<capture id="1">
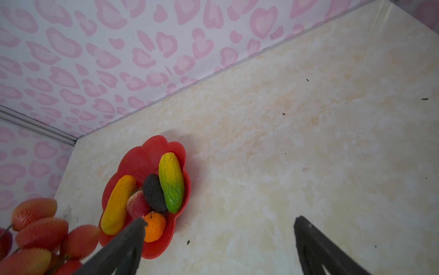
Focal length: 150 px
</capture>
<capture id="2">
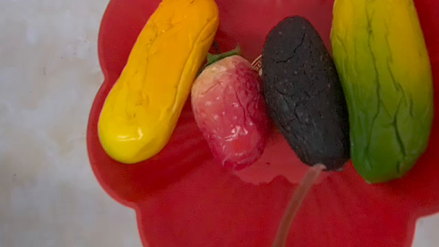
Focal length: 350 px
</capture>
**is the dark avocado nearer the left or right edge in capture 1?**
left

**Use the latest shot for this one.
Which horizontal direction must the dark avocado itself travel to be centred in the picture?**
left

